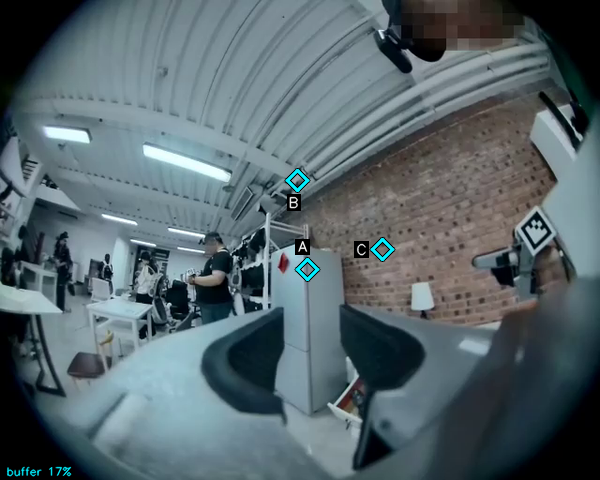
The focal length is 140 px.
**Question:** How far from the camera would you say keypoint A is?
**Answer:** 109.1 cm

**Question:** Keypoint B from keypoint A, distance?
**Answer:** 118.3 cm

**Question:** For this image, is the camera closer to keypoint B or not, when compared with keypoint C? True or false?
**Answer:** false

